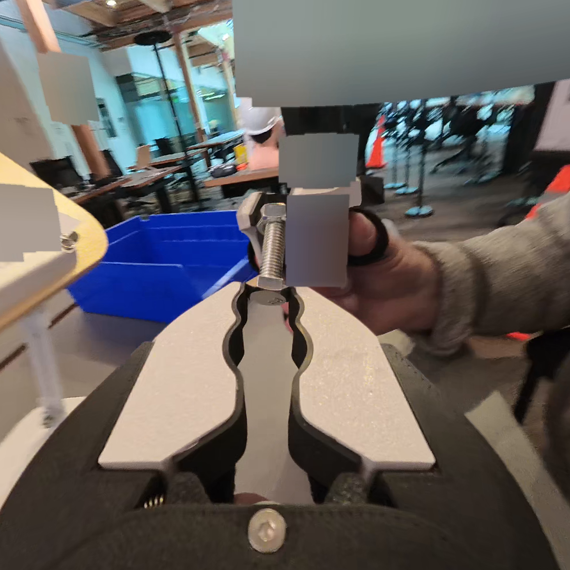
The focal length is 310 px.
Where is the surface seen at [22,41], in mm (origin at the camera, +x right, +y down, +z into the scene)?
(-3948, -3613, 4847)

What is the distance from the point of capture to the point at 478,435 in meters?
0.07

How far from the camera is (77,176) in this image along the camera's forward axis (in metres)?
3.33

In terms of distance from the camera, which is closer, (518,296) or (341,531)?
(341,531)

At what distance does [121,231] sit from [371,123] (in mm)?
1693

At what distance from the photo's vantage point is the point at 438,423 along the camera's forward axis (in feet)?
0.23

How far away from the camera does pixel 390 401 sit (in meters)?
0.07

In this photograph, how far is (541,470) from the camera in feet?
0.69

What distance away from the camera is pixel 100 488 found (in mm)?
53

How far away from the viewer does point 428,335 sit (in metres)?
0.30

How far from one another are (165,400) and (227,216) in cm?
50.9

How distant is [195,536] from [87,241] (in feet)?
0.91

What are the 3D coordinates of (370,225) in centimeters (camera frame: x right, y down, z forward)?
(4.7, -3.2, 18.3)

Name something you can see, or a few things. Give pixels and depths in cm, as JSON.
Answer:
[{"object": "bolt", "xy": [271, 250], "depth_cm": 13.2}, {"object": "counter", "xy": [98, 327], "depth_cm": 46.7}]

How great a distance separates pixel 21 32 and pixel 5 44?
36.3 centimetres

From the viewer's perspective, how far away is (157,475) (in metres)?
0.06

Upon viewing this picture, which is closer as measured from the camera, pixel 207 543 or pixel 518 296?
pixel 207 543
